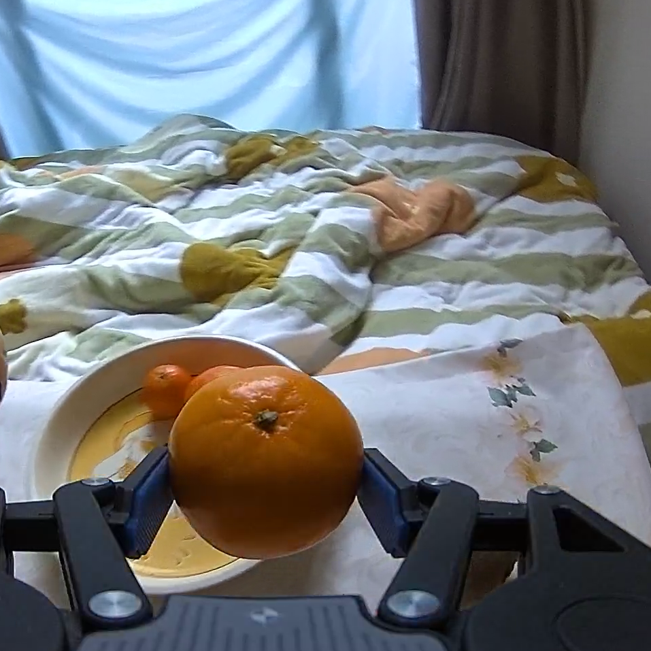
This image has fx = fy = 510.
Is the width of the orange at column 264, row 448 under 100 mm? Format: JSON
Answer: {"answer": true}
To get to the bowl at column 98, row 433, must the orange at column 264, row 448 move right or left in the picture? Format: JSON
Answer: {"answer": "left"}
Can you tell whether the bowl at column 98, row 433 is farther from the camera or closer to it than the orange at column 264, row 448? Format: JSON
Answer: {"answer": "farther"}
